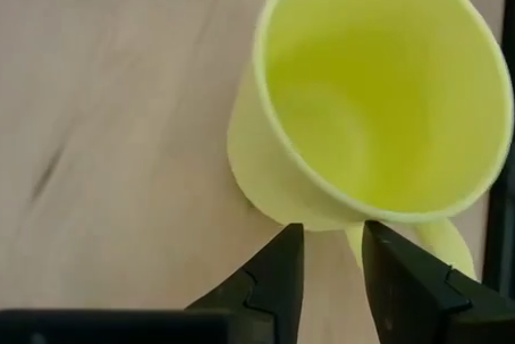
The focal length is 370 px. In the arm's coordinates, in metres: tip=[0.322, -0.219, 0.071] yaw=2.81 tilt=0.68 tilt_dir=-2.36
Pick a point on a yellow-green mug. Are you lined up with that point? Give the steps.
Yellow-green mug: at (369, 135)
Where the gripper would land if lowered straight down: (265, 256)
Offset right in the image ≈ 0.045 m
Offset up in the image ≈ 0.059 m
Image right, in the arm's axes = (cos(yaw), sin(yaw)) = (cos(2.81), sin(2.81)) = (-0.946, 0.326)
Image up, in the arm's axes = (-sin(yaw), cos(yaw)) = (-0.326, -0.946)
Move = offset right × image right + offset up × image up = 0.045 × (-0.946, 0.326) + 0.059 × (-0.326, -0.946) = (-0.062, -0.041) m
Goal = tip + move = (0.322, -0.219) + (-0.062, -0.041) = (0.260, -0.260) m
Distance to move = √((-0.062)² + (-0.041)²) = 0.074 m
Lined up (within 0.02 m)? 0.074 ≥ 0.02, so no
